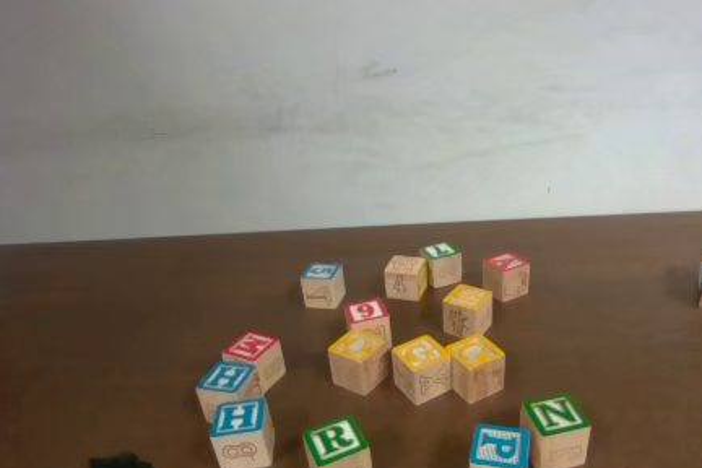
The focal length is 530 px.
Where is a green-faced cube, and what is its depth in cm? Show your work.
Pixel: (553, 418)
Opposite edges: (549, 398), (566, 467)
Size in pixels = √((566 - 549)² + (467 - 398)²) = 71 px
True size ≈ 4.0 cm
Distance = focal length × true size / size in pixels = 530 × 4.0 / 71 = 29.9 cm
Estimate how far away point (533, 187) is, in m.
0.602
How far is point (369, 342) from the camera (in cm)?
37.3
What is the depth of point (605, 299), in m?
0.461
